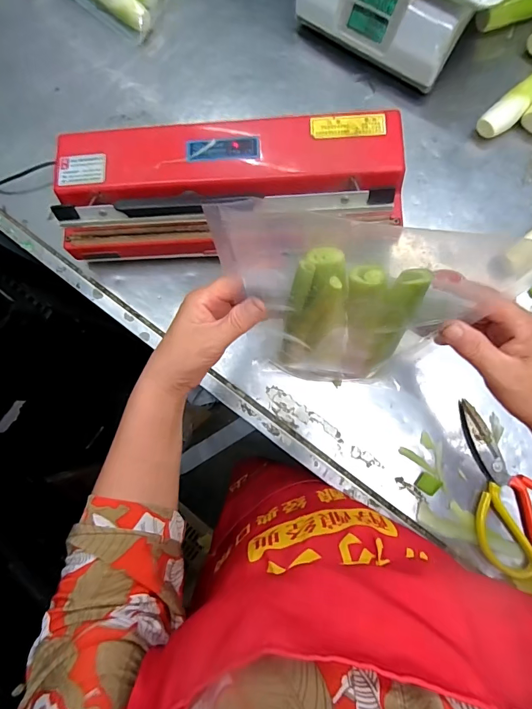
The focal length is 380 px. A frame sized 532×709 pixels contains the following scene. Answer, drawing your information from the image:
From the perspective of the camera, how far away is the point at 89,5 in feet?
1.99

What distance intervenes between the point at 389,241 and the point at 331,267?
10.32 inches

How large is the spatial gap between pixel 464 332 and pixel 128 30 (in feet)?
2.26

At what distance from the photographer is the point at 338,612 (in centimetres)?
22.9

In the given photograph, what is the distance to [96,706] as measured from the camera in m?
0.22

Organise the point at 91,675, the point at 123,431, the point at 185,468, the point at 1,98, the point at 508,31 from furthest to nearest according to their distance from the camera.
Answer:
the point at 185,468, the point at 1,98, the point at 508,31, the point at 123,431, the point at 91,675

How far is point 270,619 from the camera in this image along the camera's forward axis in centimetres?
22.0

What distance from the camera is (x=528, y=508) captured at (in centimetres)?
44.8

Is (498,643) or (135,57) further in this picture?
(135,57)

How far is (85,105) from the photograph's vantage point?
59.9cm

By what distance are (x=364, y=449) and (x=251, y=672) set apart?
0.31m

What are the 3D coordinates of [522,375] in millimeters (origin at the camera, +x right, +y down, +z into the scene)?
(189, 15, 282)

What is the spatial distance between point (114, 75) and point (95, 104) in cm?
5.8

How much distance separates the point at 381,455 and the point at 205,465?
2.865ft

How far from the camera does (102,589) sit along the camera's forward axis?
28.2 centimetres

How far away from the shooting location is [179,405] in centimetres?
34.5

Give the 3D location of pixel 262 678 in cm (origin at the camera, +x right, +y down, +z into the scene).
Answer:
(-0.2, 16.8, 19.9)

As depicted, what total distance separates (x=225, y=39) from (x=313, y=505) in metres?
0.69

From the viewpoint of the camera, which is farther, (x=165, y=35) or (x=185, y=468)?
(x=185, y=468)

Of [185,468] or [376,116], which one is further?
[185,468]

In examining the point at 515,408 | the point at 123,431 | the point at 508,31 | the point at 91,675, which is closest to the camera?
the point at 91,675

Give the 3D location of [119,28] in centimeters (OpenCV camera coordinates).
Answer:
(-23.1, -51.3, 60.5)

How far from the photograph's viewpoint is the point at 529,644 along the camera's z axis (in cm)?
20.0
